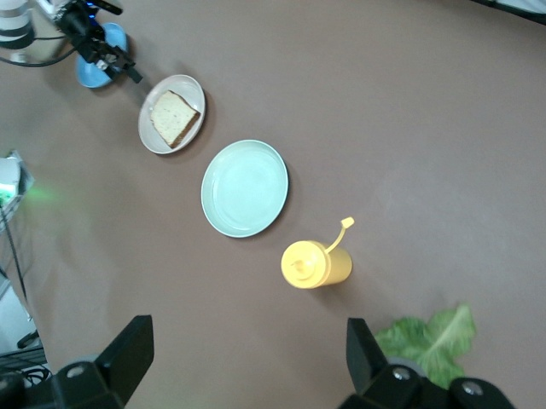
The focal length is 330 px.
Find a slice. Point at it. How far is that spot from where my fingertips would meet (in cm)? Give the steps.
Where the fingertips would meet: at (253, 326), depth ≈ 16.4 cm
Slice: at (173, 115), depth ≈ 78.6 cm
Forward = object depth - fingertip depth = 78.6 - 16.4 = 62.2 cm
Right of the fingertips ≈ -23.1 cm
Down from the fingertips ≈ -27.6 cm
Straight-line distance = sqrt(forward^2 + right^2 + down^2) = sqrt(62.2^2 + (-23.1)^2 + (-27.6)^2) = 71.9 cm
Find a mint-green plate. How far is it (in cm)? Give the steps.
Location: (245, 181)
Edge pixels: (244, 141), (244, 236)
Size in pixels = 236 - 141 = 95 px
Physical size ≈ 19.5 cm
Distance = focal length * physical size / size in pixels = 330 * 19.5 / 95 = 67.7 cm
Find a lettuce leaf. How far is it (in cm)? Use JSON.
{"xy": [432, 344], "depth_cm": 47.5}
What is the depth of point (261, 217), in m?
0.643
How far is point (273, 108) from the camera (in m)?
0.688
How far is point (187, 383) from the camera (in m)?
0.661
